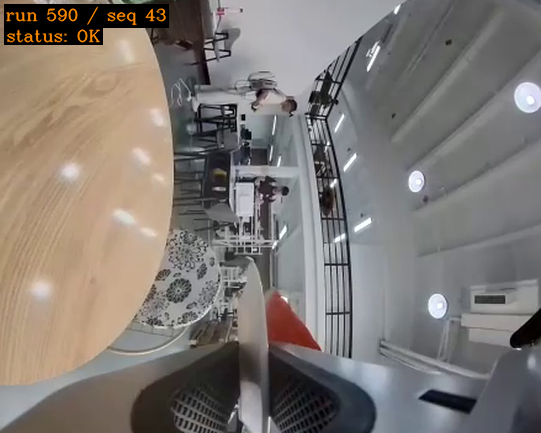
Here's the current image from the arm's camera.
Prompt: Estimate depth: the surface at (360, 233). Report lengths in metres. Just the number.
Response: 4.83

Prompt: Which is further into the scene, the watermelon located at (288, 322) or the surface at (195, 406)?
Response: watermelon located at (288, 322)

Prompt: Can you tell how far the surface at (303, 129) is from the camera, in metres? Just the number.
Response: 5.49

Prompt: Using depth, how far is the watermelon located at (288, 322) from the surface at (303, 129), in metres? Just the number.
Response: 6.09

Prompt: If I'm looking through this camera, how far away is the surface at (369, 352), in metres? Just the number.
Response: 3.87

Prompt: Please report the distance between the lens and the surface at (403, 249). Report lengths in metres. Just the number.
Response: 4.33

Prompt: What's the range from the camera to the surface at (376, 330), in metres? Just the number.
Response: 4.04

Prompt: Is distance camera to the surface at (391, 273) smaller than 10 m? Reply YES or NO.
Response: YES

